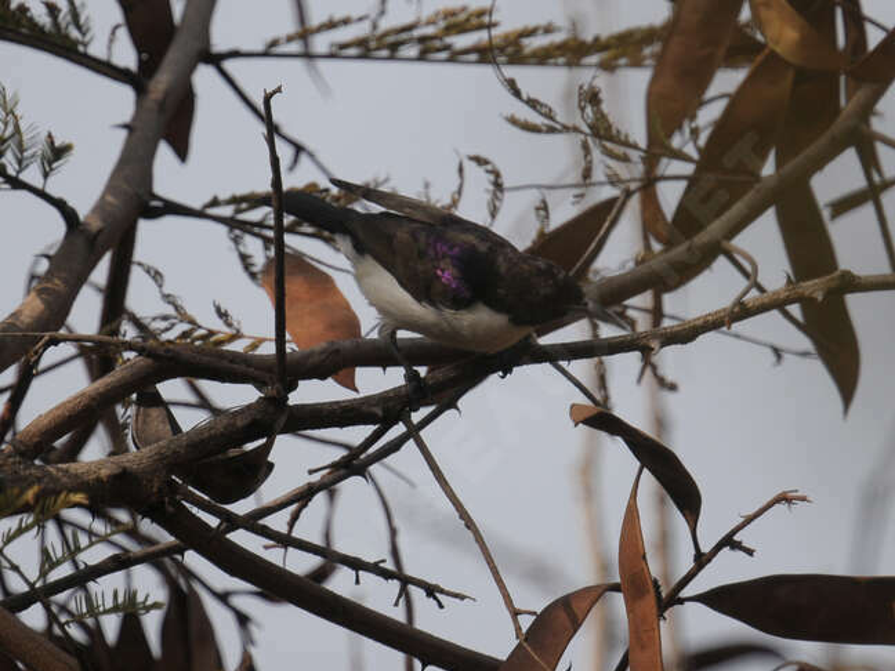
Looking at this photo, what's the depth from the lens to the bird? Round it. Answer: Roughly 64 cm.
